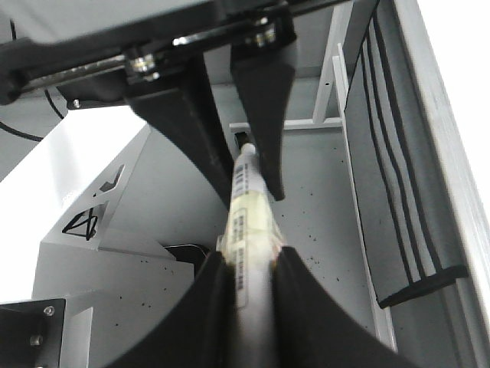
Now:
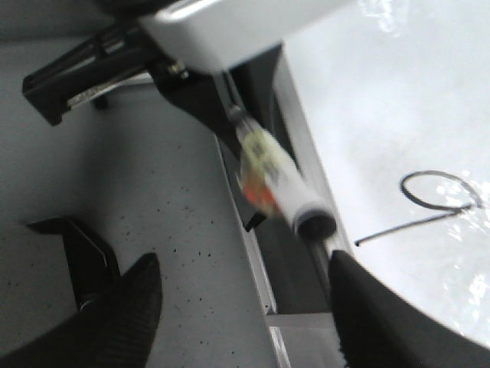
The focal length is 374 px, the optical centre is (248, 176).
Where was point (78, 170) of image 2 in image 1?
[217, 203]
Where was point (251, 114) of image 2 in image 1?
moved
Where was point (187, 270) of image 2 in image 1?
hidden
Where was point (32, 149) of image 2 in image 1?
[183, 179]
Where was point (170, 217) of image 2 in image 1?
hidden
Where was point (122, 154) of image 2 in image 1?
hidden
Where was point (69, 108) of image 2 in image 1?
moved
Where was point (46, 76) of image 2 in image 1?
moved
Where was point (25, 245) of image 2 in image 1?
[162, 272]
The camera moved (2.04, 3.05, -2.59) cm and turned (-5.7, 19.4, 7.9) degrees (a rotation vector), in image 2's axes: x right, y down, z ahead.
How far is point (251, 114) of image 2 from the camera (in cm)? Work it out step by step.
Match in image 1: it moved, so can't triangulate
Depth ≈ 19.1 cm
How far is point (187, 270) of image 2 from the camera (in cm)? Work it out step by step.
Match in image 1: hidden, so can't triangulate
Depth ≈ 108.4 cm
